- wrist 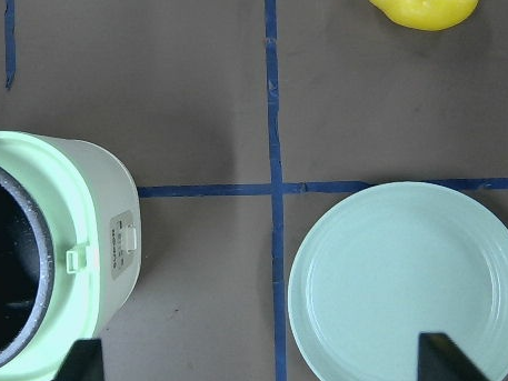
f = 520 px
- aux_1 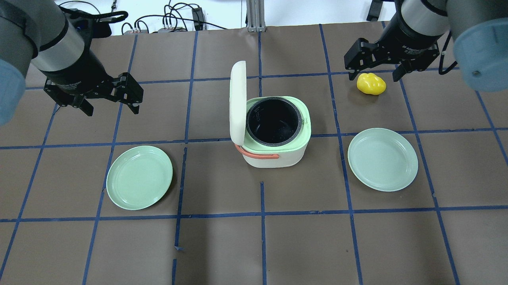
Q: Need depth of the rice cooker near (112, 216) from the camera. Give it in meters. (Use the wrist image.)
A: 0.35
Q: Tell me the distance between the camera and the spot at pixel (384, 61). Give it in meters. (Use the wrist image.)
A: 0.46
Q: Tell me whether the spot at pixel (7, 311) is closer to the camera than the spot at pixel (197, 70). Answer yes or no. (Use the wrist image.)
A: Yes
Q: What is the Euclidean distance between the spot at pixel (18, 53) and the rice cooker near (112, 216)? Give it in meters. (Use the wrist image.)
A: 0.22
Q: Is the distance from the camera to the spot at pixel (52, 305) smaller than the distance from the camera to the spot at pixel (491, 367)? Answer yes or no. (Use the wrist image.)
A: Yes
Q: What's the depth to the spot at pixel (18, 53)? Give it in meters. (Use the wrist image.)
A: 0.47
